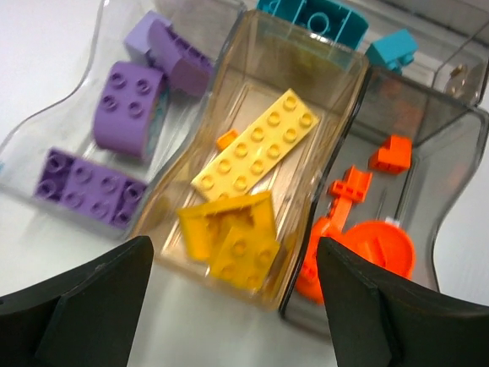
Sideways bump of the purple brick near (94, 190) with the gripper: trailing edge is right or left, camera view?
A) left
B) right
B)
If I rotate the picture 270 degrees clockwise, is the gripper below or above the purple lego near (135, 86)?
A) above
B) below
A)
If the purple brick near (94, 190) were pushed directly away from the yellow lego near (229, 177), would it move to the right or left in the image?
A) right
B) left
B)
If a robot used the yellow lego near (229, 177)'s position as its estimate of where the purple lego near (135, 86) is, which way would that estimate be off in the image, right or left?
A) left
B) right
B)
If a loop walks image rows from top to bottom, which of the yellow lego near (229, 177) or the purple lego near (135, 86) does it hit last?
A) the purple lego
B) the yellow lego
B)
